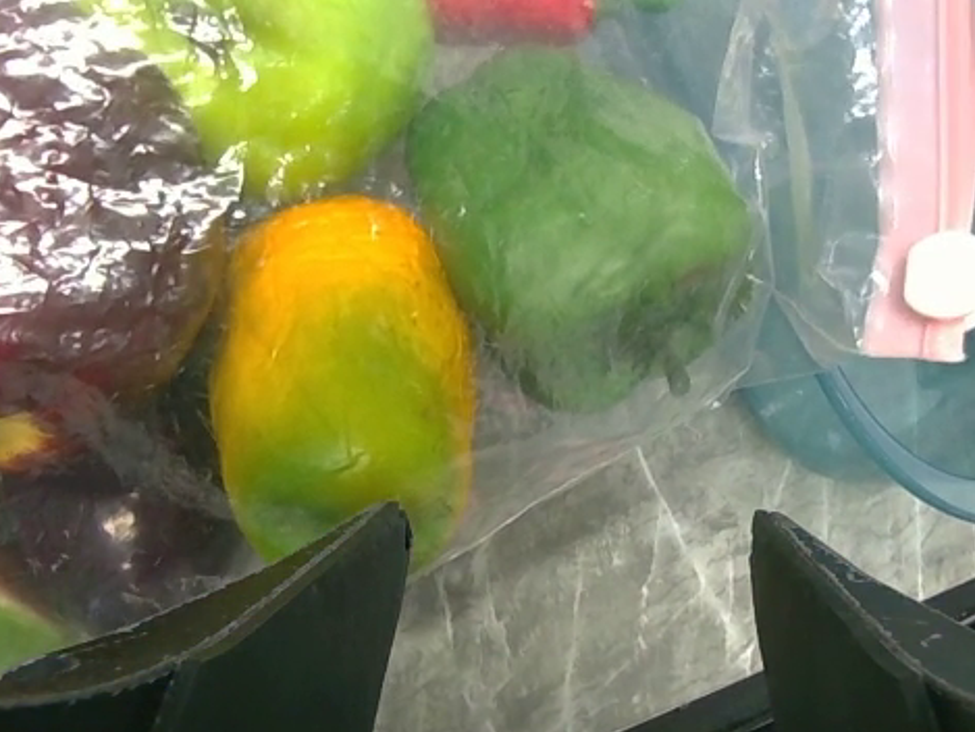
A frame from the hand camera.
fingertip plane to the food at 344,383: 2 cm
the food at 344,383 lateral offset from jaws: left 4 cm
